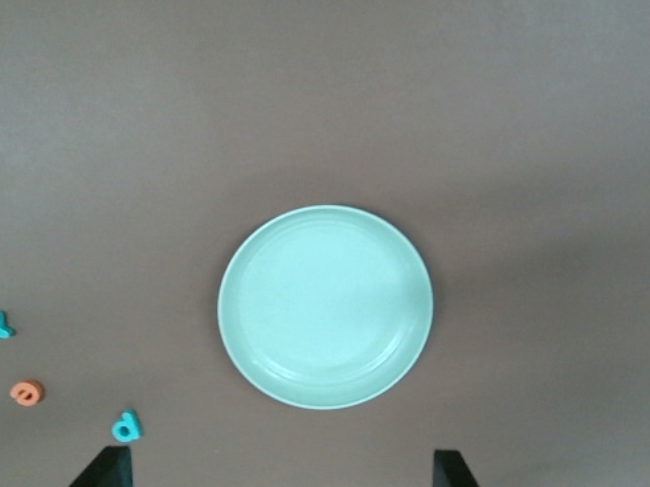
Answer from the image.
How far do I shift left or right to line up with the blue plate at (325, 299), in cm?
1.8 centimetres right
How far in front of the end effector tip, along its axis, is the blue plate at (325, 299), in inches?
approx. 13.0 inches
